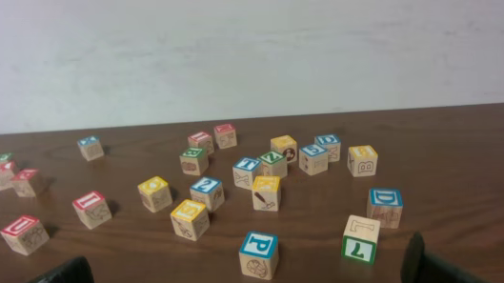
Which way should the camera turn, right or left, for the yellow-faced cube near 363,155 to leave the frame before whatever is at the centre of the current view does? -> Left
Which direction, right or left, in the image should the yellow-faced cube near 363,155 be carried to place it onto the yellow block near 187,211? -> Left
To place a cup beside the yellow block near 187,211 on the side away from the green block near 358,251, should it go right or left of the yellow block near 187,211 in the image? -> Left
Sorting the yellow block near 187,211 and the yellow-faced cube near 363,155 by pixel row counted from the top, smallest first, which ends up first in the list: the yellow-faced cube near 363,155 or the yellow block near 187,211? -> The yellow-faced cube
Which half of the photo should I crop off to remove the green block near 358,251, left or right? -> Right
